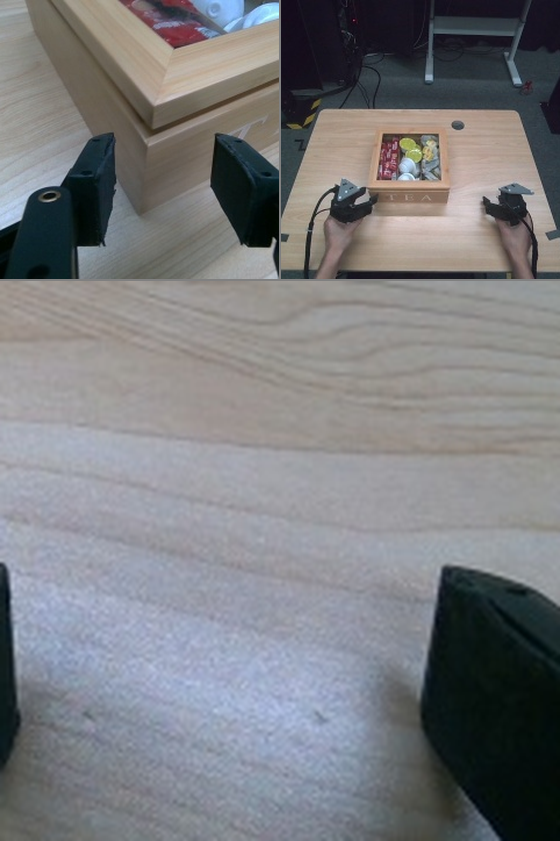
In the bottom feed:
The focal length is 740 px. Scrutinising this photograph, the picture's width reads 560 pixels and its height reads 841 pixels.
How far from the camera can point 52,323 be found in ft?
0.469

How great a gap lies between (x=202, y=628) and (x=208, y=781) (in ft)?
0.077

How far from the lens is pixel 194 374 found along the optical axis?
5.52 inches

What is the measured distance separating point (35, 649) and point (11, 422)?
46 mm

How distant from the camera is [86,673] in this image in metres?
0.106

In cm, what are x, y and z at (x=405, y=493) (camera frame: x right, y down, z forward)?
(2.1, -1.1, 13.2)

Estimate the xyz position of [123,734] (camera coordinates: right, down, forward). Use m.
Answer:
(-0.022, 0.025, 0.102)

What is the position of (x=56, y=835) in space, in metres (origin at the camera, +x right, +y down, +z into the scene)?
(-0.030, 0.037, 0.093)

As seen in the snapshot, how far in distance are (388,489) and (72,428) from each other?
5.6cm

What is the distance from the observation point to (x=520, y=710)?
0.259ft

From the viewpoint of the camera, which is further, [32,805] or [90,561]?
[90,561]

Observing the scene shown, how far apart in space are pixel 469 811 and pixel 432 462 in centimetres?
6.1

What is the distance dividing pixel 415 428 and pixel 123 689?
0.236ft

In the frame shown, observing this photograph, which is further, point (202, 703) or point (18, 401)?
point (18, 401)

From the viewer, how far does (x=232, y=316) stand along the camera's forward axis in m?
0.150

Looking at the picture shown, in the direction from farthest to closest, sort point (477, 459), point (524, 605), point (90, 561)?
1. point (477, 459)
2. point (90, 561)
3. point (524, 605)

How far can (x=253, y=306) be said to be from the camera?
0.152 m

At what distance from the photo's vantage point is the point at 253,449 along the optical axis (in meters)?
0.133

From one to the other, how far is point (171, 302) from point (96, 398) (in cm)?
2.9

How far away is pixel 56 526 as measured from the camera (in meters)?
0.118

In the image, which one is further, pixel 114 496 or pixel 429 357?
pixel 429 357

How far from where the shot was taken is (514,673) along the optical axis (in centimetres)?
8.0

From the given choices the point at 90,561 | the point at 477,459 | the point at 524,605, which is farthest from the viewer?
the point at 477,459
